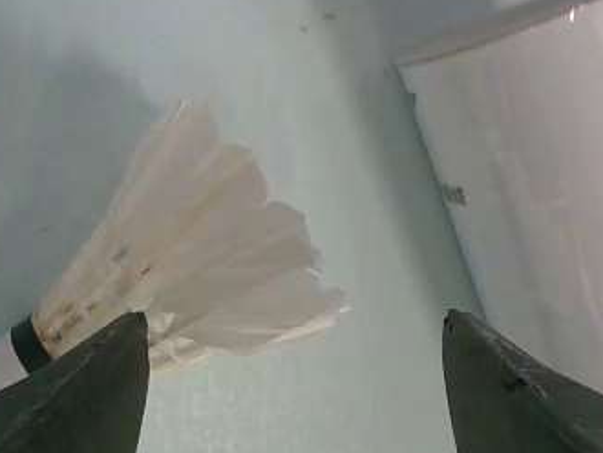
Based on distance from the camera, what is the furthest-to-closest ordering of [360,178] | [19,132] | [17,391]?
1. [360,178]
2. [19,132]
3. [17,391]

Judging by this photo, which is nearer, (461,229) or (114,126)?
(114,126)

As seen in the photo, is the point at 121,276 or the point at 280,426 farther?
the point at 280,426

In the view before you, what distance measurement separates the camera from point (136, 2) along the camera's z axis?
18.3 cm

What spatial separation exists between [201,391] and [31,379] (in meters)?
0.094

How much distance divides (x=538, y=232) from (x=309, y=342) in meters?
0.072

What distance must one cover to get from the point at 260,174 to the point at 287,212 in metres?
0.013

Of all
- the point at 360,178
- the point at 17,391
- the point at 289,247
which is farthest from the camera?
the point at 360,178

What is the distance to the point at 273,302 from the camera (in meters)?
0.188

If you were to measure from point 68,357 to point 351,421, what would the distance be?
0.401ft

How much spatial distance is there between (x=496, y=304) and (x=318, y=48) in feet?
0.302

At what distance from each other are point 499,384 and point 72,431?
0.211 ft

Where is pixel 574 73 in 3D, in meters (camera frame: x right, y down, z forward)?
(0.067, -0.037, 0.174)

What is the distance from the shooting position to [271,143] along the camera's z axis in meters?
0.203

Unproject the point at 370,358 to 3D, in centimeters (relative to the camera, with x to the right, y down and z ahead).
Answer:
(2.1, 4.1, 22.2)

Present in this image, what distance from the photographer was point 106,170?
0.182 meters

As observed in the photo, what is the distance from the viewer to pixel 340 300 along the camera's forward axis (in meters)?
0.211

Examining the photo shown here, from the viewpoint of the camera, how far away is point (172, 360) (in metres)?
0.178

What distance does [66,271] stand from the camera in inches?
7.00

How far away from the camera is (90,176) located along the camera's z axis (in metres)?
0.180

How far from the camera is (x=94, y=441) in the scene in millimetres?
112

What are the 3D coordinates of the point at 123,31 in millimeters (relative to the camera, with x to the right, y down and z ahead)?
(-45, -49, 182)

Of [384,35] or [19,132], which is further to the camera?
[384,35]
